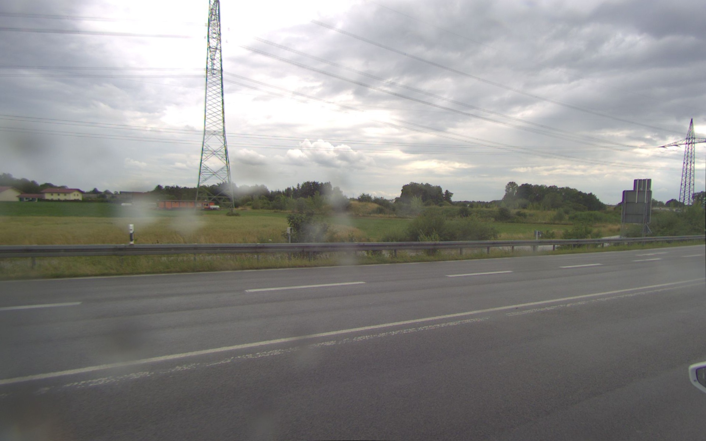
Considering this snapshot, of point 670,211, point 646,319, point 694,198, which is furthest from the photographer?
point 694,198

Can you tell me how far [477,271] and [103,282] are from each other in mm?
10088

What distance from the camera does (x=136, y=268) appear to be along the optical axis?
10310 millimetres

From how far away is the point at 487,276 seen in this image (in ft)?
33.8

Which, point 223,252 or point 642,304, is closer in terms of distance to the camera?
point 642,304

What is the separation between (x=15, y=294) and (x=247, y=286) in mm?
4212

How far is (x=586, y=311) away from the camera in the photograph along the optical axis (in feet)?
21.1

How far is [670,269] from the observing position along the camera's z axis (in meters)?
12.7

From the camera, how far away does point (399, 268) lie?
1174 cm

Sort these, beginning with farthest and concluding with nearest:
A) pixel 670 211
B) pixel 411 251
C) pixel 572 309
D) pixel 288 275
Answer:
pixel 670 211 > pixel 411 251 > pixel 288 275 > pixel 572 309

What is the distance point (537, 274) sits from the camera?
1093 cm

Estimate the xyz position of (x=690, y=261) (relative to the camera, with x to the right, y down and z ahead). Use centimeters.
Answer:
(1403, 155, 1518)

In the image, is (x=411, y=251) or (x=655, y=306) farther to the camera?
(x=411, y=251)

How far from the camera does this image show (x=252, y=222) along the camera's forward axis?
39.9 m

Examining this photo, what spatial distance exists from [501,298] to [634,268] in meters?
8.80

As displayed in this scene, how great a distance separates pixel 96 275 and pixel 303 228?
9608mm

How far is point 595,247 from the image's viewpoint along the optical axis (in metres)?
23.1

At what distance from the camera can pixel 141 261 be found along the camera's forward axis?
10799 millimetres

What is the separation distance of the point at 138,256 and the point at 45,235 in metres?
24.9

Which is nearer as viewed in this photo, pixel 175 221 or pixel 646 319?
pixel 646 319

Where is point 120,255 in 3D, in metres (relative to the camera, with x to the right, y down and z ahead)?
(-6.93, 0.91, 10.66)

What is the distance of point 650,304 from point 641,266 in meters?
8.14

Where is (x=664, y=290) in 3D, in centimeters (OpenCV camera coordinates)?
(746, 155, 875)
